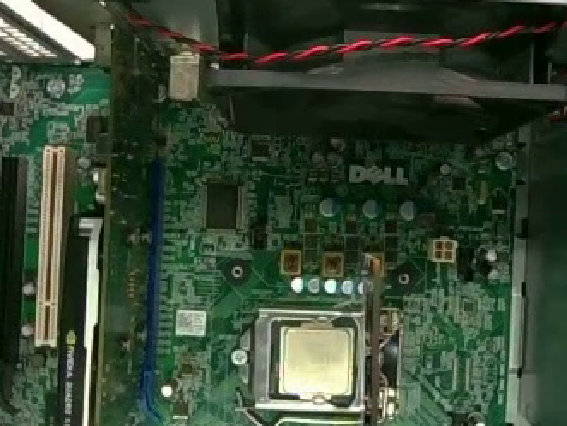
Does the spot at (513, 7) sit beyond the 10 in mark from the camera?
no
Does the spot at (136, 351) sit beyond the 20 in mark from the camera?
no
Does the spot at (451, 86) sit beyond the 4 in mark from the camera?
yes
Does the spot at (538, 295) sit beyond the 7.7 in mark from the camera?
yes
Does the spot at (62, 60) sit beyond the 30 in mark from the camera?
no
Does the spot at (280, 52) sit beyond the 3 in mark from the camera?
yes
